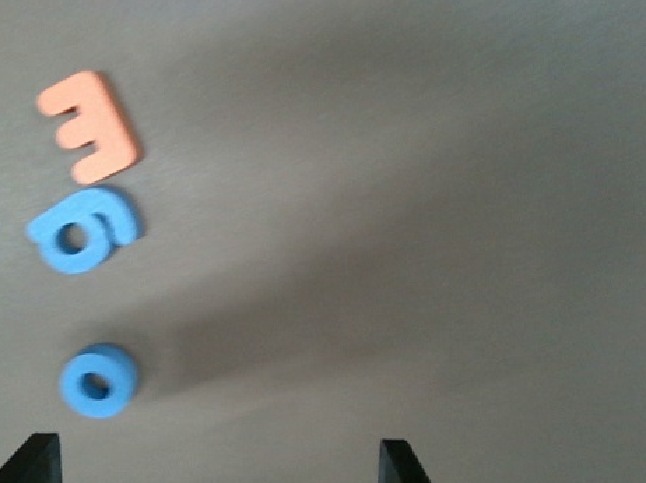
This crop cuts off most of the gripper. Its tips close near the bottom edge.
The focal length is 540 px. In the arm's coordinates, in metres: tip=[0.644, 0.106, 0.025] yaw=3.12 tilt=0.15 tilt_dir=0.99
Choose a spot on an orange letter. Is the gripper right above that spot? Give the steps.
Orange letter: pixel (84, 92)
Going straight down, the gripper lands at: (233, 412)
Gap right in the image ≈ -0.041 m
Gap up in the image ≈ 0.111 m
Image right, in the arm's axes = (cos(yaw), sin(yaw)) = (cos(3.12), sin(3.12)) = (-1.000, 0.022)
Image up, in the arm's axes = (-sin(yaw), cos(yaw)) = (-0.022, -1.000)
Move = gap right · image right + gap up · image up = -0.041 · (-1.000, 0.022) + 0.111 · (-0.022, -1.000) = (0.039, -0.112) m
Goal = tip + move = (0.644, 0.106) + (0.039, -0.112) = (0.683, -0.006) m
Distance to move = √(0.039² + (-0.112)²) = 0.119 m
Lined up (within 0.02 m)? 0.119 ≥ 0.02, so no
